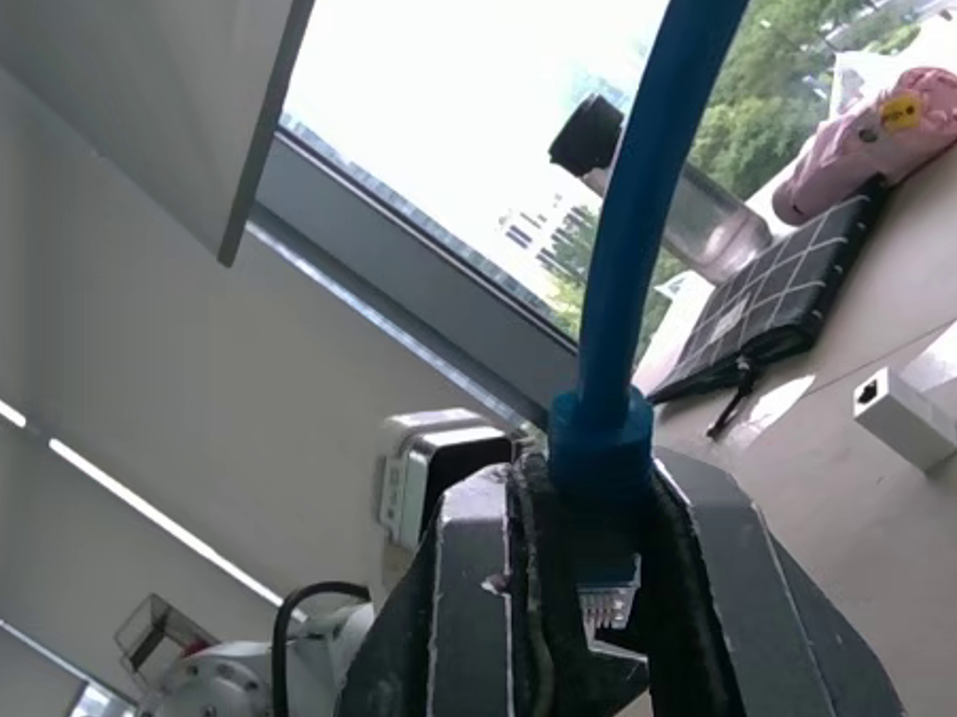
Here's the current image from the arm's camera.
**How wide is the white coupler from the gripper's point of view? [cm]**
Roughly 2.2cm.

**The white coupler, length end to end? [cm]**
Best guess, 3.9cm.

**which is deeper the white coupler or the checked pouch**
Farther: the checked pouch

